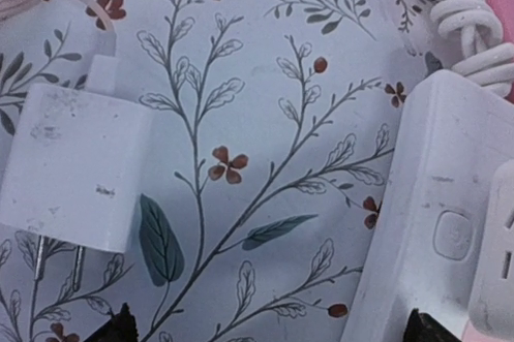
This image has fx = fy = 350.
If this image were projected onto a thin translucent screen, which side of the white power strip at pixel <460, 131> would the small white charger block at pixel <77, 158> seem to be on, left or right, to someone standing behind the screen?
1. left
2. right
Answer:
2. right
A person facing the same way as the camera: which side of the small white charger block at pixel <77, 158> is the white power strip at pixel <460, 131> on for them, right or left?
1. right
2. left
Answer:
1. right
